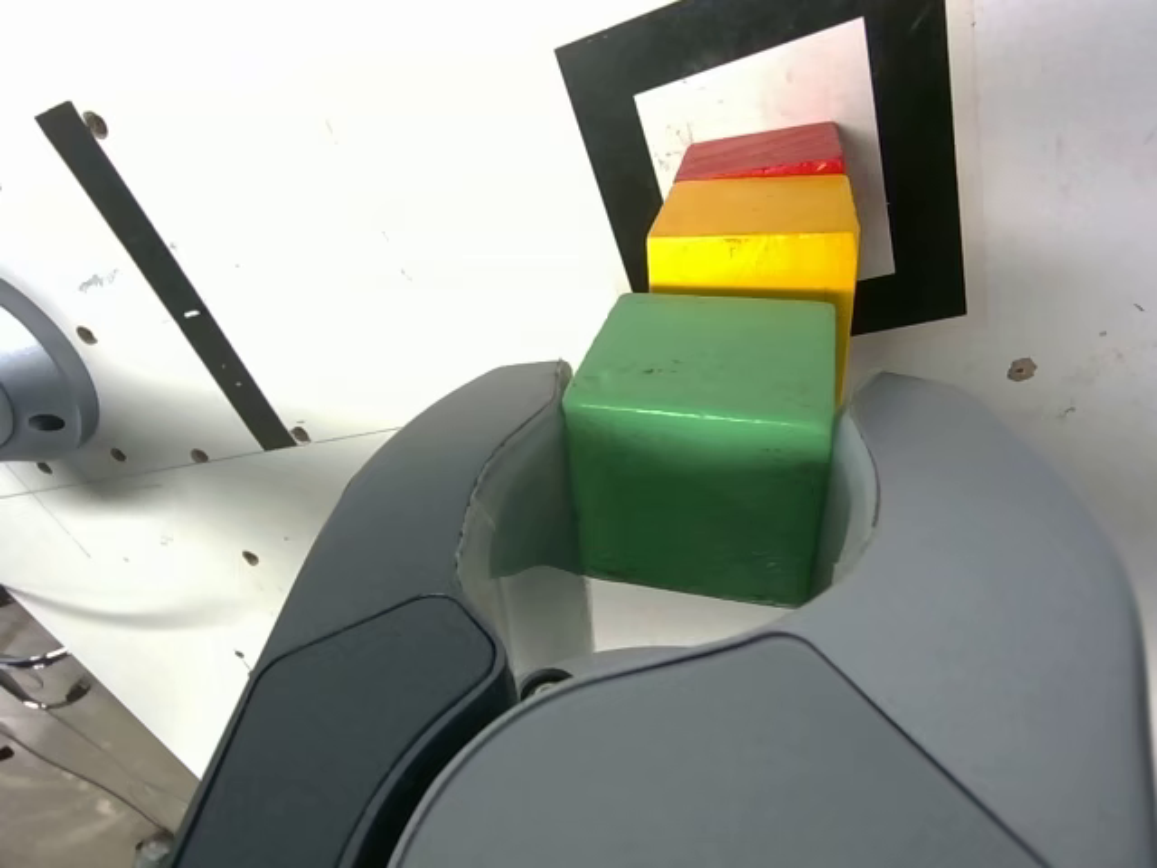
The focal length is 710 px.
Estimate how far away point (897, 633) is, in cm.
6.1
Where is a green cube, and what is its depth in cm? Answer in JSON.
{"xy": [705, 443], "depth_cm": 10.4}
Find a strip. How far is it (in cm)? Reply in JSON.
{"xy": [161, 272], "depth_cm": 27.8}
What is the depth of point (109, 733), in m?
2.474
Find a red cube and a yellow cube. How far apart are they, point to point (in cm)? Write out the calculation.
Red cube: pixel (760, 154), depth ~ 17.7 cm
Yellow cube: pixel (752, 254), depth ~ 13.3 cm
Difference in the image plane ~ 3.9 cm
Depth difference = 17.7 - 13.3 = 4.4 cm
Total distance = sqrt(difference in the image plane**2 + depth difference**2) = sqrt(3.9**2 + 4.4**2) = 5.9 cm
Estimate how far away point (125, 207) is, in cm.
26.4
